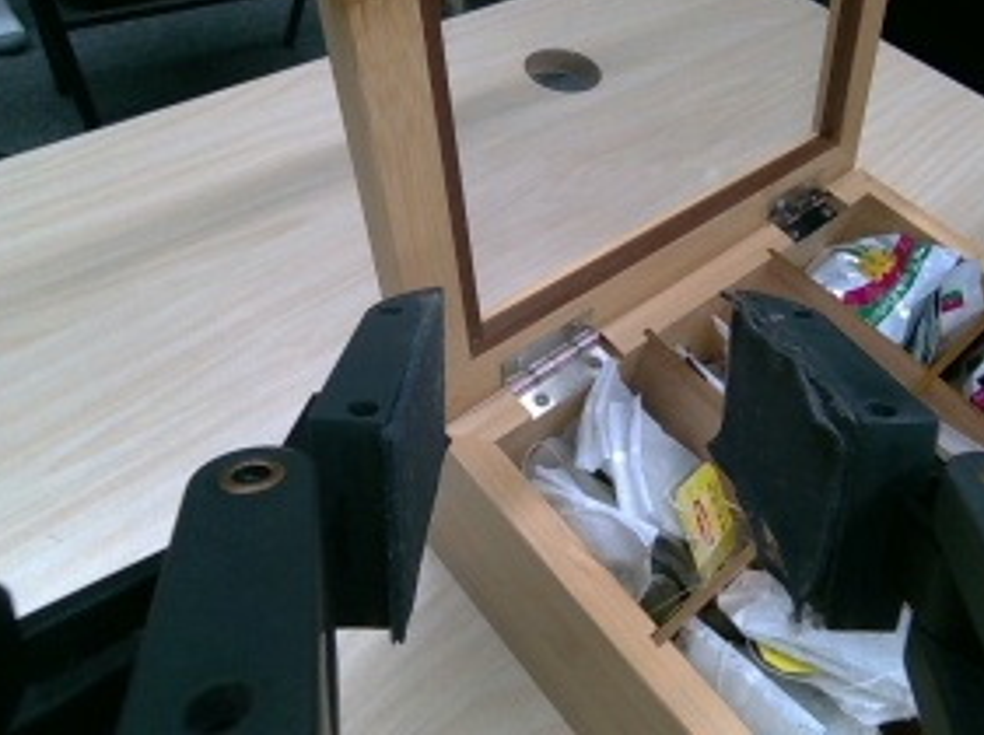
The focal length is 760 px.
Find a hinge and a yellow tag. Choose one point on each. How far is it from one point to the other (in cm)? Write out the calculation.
Hinge: at (555, 372), depth ≈ 23.8 cm
Yellow tag: at (709, 523), depth ≈ 22.6 cm
Gap across the image ≈ 6.3 cm
Depth gap = 23.8 - 22.6 = 1.2 cm
Distance = √(gap across the image² + depth gap²) = √(6.3² + 1.2²) = 6.4 cm
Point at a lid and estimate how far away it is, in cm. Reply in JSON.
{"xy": [604, 47], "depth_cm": 21.7}
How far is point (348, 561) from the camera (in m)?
0.07
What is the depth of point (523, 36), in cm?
19.6
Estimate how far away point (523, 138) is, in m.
0.21
